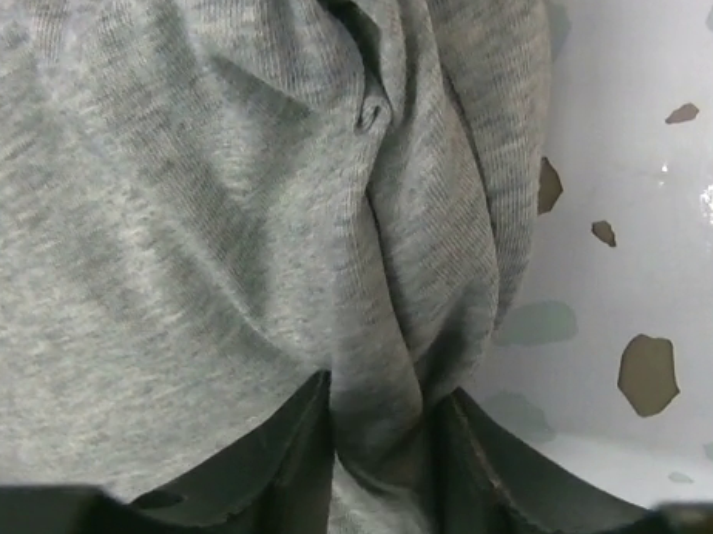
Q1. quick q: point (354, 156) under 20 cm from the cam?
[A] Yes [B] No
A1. A

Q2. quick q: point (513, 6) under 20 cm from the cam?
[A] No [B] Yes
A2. B

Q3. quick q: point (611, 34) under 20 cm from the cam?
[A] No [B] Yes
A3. B

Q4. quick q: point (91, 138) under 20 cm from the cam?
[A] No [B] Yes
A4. B

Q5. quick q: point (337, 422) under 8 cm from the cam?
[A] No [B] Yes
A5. A

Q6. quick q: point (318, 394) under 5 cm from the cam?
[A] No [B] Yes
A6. A

